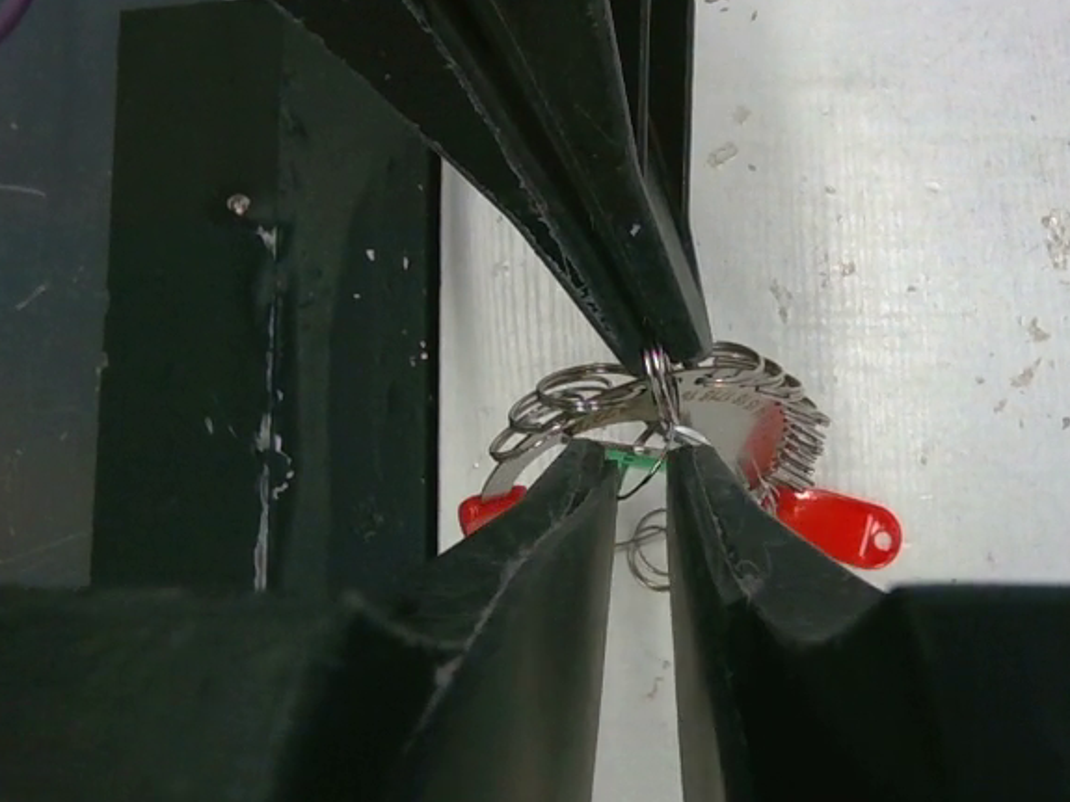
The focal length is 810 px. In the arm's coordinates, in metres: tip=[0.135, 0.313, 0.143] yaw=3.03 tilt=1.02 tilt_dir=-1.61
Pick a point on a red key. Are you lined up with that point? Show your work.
Red key: pixel (849, 525)
Going straight down, the gripper lands at: (689, 470)
Offset right in the image ≈ 0.054 m
Offset up in the image ≈ -0.019 m
Image right, in the arm's axes = (cos(yaw), sin(yaw)) = (cos(3.03), sin(3.03)) = (-0.994, 0.111)
Image up, in the arm's axes = (-sin(yaw), cos(yaw)) = (-0.111, -0.994)
Move = offset right · image right + offset up · image up = 0.054 · (-0.994, 0.111) + (-0.019) · (-0.111, -0.994) = (-0.052, 0.025) m
Goal = tip + move = (0.135, 0.313) + (-0.052, 0.025) = (0.083, 0.338) m
Distance to move = √((-0.052)² + 0.025²) = 0.058 m
Lined up (within 0.02 m)? 0.058 ≥ 0.02, so no
